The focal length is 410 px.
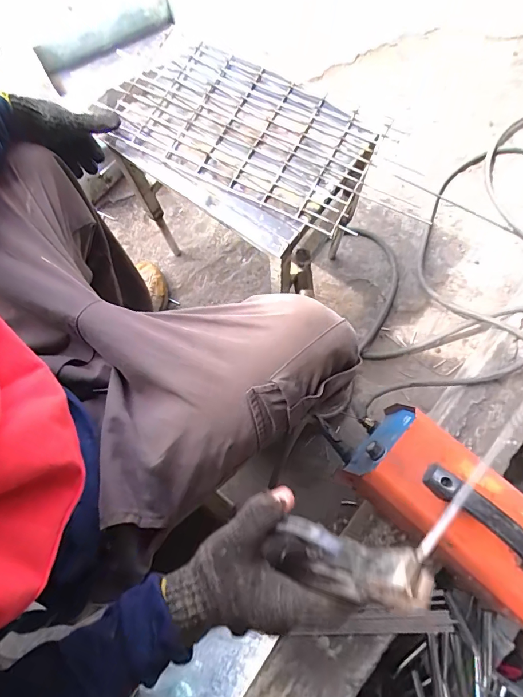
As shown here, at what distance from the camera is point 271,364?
422 mm

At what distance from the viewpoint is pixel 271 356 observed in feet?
1.394

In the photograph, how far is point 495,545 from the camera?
0.537 meters

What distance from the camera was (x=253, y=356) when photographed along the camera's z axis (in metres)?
0.429

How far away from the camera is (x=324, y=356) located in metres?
0.438

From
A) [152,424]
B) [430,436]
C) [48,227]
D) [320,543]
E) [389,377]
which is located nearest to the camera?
[320,543]

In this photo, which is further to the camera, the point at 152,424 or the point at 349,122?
the point at 349,122

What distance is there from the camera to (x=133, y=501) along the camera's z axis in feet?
1.327

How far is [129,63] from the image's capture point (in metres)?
1.033

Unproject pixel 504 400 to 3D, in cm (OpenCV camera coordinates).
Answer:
(47.0, 10.0, 79.2)

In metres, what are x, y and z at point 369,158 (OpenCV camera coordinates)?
(0.156, -0.273, 0.591)

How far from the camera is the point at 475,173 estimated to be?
1.079m

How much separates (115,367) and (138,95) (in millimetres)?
433

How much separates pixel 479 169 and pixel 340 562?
1120mm

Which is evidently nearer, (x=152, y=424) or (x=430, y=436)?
(x=152, y=424)

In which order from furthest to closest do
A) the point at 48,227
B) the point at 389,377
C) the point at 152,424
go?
the point at 389,377
the point at 48,227
the point at 152,424

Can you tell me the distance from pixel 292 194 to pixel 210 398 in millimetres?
327

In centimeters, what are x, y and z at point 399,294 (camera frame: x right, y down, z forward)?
(32.5, -12.6, 96.4)

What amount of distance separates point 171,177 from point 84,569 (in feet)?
1.683

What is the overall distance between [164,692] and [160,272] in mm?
840

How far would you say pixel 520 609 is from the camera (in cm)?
53.9

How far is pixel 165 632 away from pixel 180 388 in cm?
20.9
